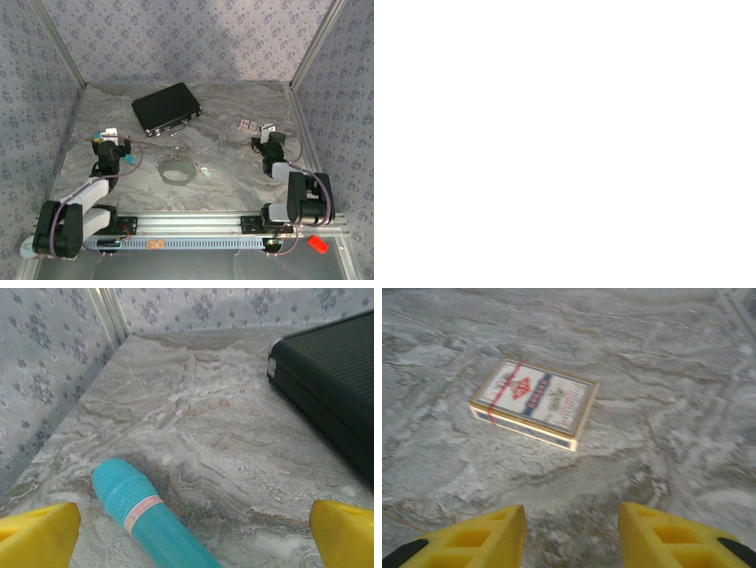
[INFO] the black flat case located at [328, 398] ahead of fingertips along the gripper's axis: 130 millimeters
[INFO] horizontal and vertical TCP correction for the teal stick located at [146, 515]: Left by 36 millimeters, down by 66 millimeters
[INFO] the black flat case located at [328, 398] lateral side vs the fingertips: Right
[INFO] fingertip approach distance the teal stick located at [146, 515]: 62 millimeters
